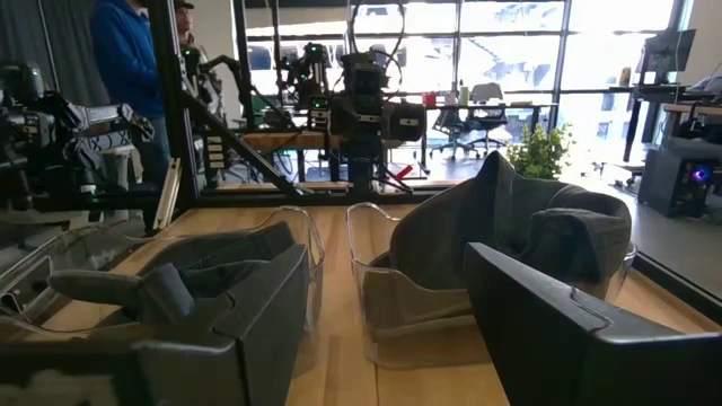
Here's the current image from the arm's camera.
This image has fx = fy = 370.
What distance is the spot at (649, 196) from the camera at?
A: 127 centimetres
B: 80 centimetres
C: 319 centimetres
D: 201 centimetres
C
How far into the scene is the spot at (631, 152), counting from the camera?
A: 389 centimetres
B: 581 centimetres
A
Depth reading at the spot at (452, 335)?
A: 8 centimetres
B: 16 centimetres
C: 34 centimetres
C
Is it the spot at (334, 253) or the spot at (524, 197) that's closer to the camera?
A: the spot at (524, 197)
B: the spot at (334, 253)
A
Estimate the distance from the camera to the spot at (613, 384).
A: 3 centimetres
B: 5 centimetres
B
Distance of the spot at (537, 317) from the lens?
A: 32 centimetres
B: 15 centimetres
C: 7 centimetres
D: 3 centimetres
C
